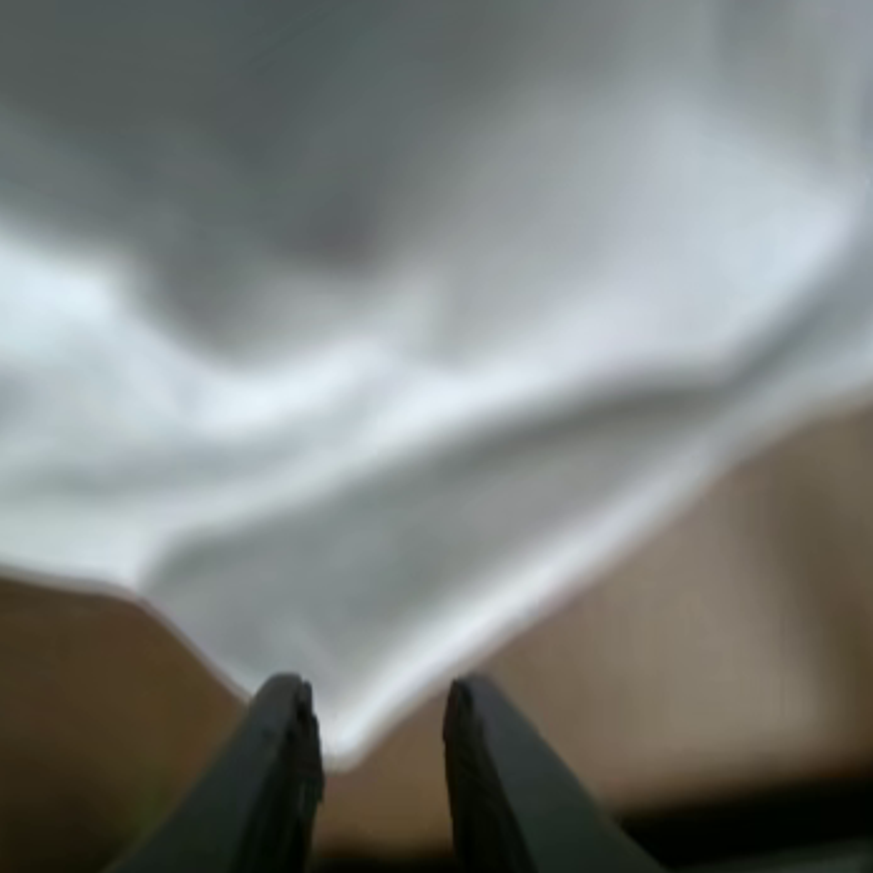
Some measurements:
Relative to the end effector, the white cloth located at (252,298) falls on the left.
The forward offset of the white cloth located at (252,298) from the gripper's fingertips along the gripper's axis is 5.9 centimetres.
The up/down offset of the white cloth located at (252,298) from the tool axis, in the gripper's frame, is 3.2 centimetres up.
